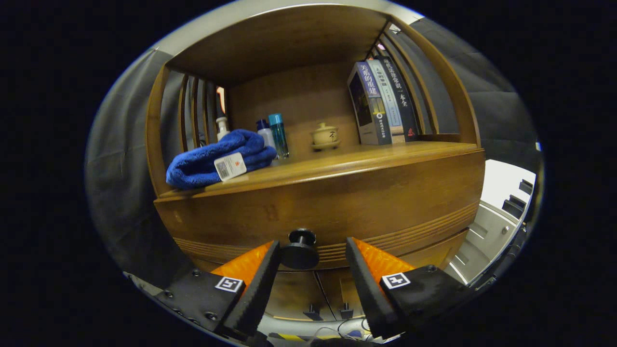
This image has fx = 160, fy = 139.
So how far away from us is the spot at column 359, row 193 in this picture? about 15.9 centimeters
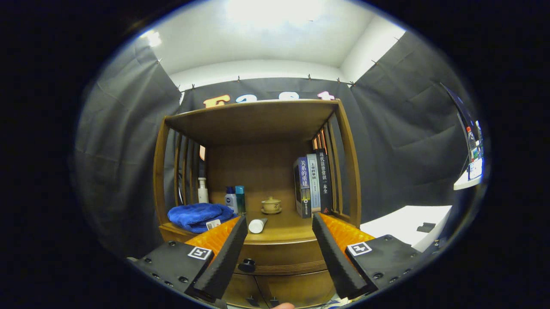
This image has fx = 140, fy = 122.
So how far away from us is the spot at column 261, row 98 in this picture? about 126.5 centimeters
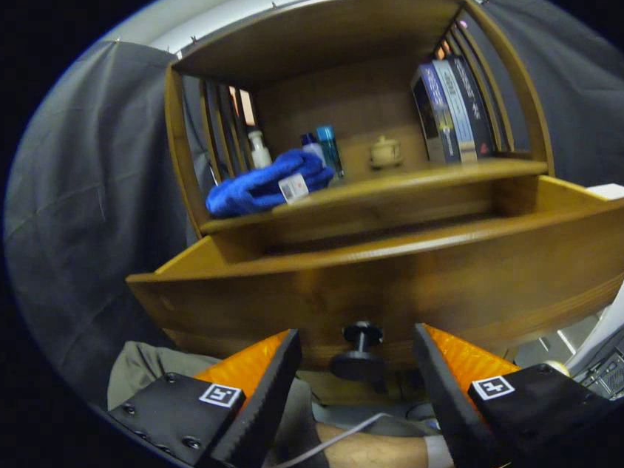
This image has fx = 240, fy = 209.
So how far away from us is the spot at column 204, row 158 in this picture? about 114.0 centimeters
